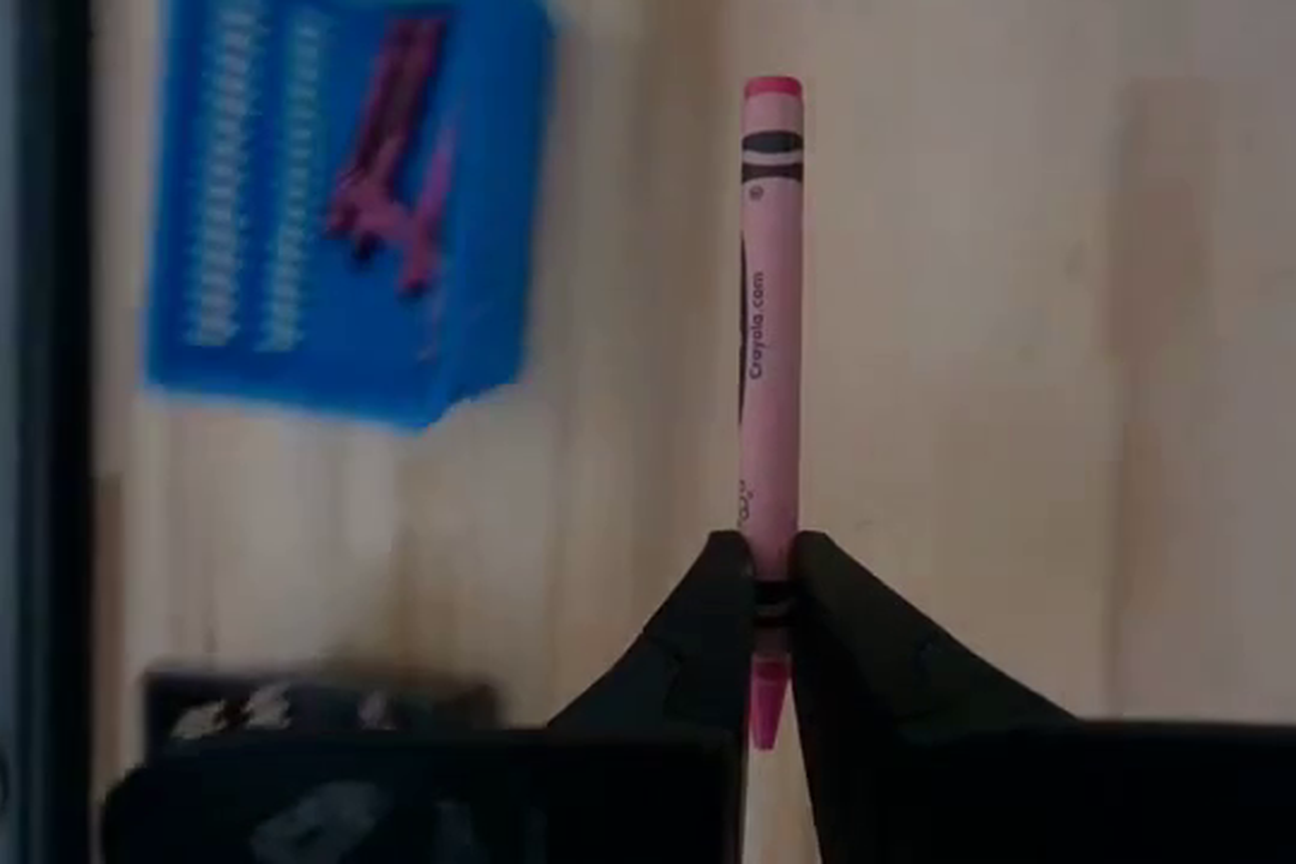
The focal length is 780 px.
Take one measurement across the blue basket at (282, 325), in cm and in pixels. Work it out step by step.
Physical size ≈ 11.3 cm
Opposite edges: (160, 198), (531, 216)
Size in the image = √((531 − 160)² + (216 − 198)²) = 371 px
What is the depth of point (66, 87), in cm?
31.4
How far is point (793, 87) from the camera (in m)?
0.107
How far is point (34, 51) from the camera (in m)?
0.310
